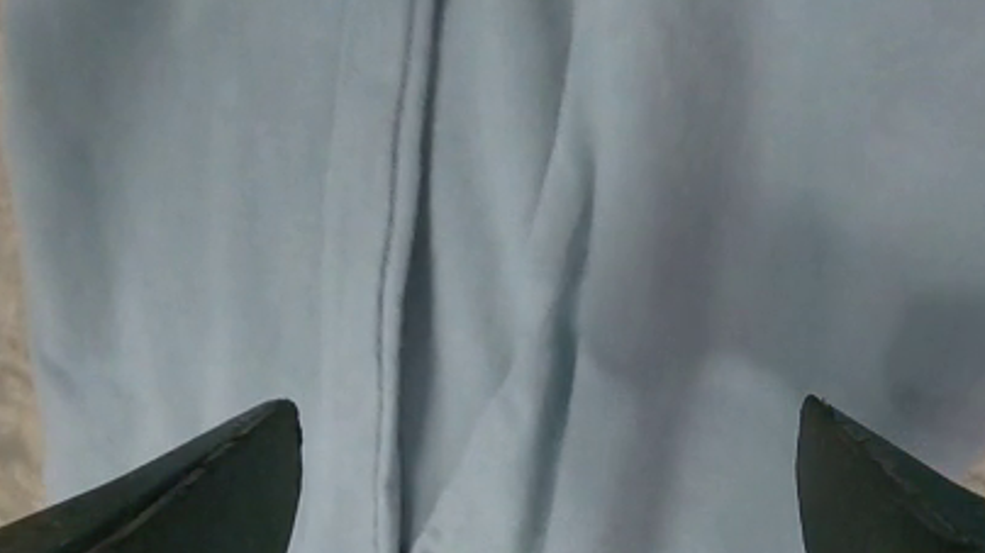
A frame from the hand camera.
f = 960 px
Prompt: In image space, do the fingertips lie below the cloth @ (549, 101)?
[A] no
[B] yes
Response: B

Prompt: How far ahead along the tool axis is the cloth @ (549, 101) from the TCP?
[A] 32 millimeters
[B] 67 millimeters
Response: B

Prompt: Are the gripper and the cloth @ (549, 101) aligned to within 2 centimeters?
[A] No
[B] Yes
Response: B

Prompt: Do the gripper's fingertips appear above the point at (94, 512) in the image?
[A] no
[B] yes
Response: B

